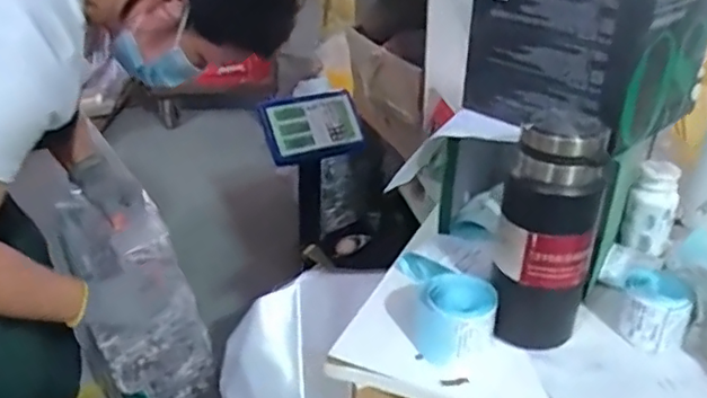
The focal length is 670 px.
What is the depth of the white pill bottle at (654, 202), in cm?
71.7
